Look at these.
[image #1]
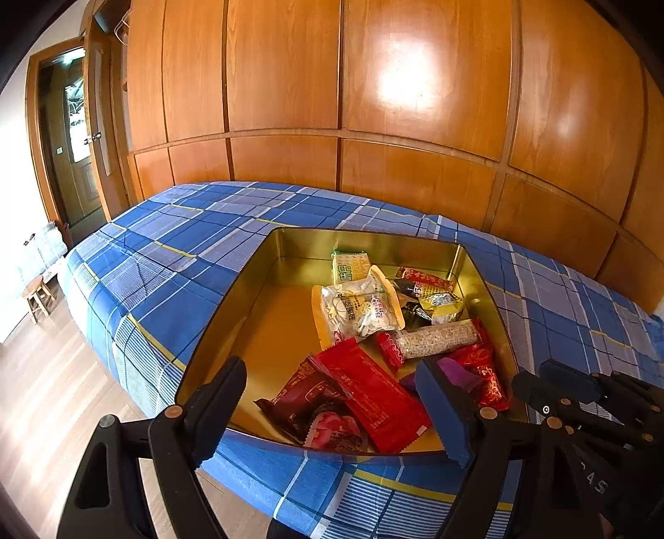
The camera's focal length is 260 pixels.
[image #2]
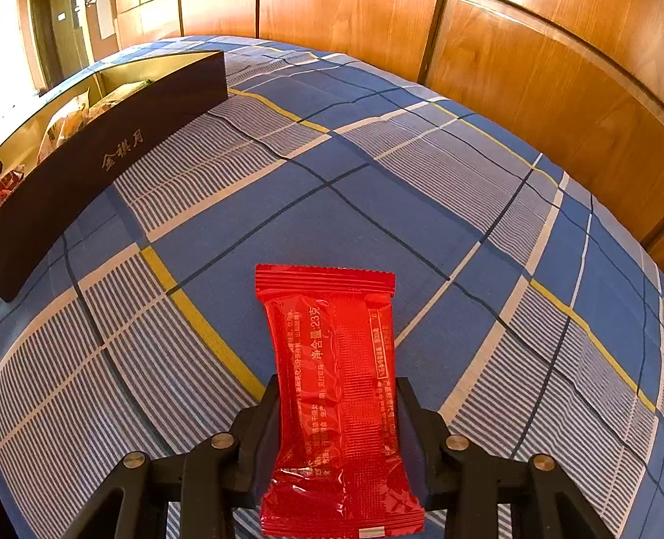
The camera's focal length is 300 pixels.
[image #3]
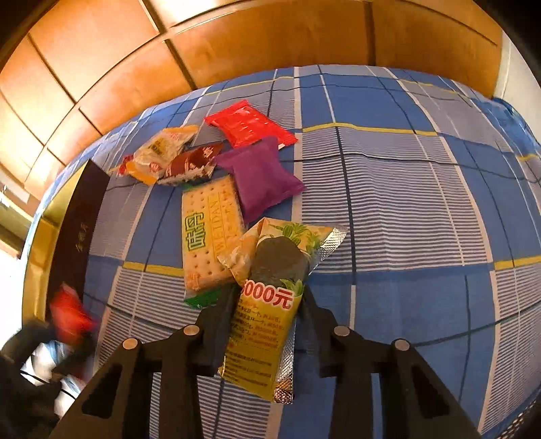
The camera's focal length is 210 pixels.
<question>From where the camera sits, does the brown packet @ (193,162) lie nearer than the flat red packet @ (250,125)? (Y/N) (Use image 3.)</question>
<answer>Y</answer>
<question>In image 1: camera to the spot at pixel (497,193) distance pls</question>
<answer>Looks like 45.4 cm.</answer>
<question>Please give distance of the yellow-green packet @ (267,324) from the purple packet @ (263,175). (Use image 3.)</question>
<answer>roughly 10.5 cm</answer>
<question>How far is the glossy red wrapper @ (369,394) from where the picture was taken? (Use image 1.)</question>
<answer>Roughly 19.9 cm.</answer>
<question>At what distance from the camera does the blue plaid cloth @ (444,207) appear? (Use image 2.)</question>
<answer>19.3 cm, roughly.</answer>
